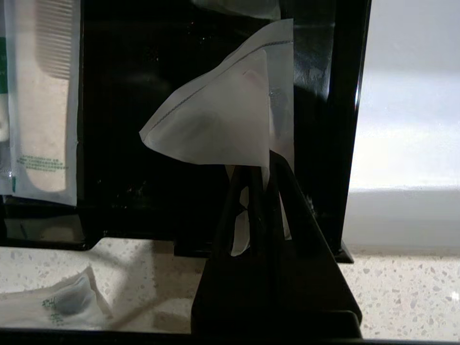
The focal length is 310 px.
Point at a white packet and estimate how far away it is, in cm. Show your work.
Pixel: (41, 22)
Edge pixels: (9, 102), (77, 102)
Size in the image = 77 - 9 = 68 px
Physical size ≈ 3.6 cm
Depth = focal length * physical size / size in the image = 310 * 3.6 / 68 = 16.4 cm
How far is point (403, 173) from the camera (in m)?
0.31
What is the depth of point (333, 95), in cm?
15.7
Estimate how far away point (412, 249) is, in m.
0.20
